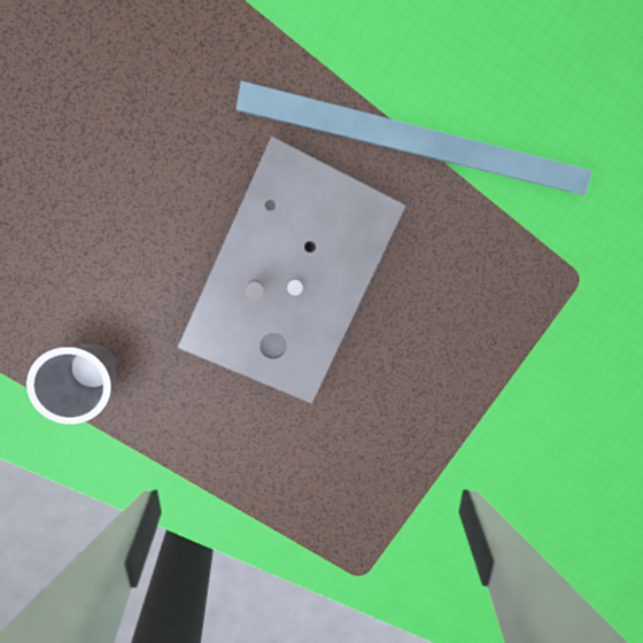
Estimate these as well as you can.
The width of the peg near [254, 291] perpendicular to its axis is 0.5 inches.
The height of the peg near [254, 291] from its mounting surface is 1.2 inches.
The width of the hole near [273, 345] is 0.8 inches.
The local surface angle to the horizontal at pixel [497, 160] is 0 degrees.
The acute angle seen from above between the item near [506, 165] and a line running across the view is 12 degrees.
